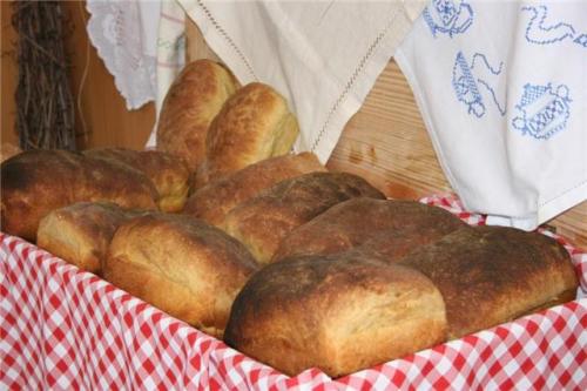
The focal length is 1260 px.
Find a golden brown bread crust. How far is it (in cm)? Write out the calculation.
Position in the image: (335, 314)
Edges: (229, 321), (443, 309)
Apparent span = sqrt((443 - 229)^2 + (321 - 309)^2) = 214 px
True span: about 19.0 cm
Distance from the camera = focal length * true span / apparent span = 1260 * 19.0 / 214 = 111.9 cm
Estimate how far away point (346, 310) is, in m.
1.095
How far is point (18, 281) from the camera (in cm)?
143.1
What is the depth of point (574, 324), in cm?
117.2
